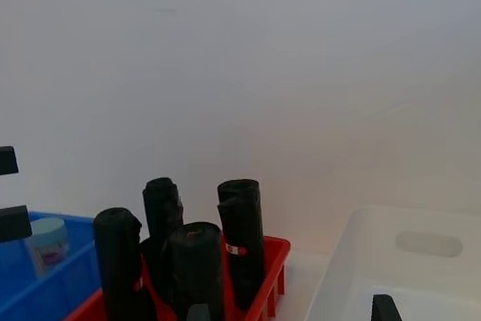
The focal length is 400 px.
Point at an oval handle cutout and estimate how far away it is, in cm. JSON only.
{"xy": [414, 242], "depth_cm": 49.4}
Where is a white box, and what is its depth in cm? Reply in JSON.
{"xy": [463, 278], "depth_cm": 48.5}
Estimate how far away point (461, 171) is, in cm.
50.9
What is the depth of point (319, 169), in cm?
56.5
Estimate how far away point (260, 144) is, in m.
0.576
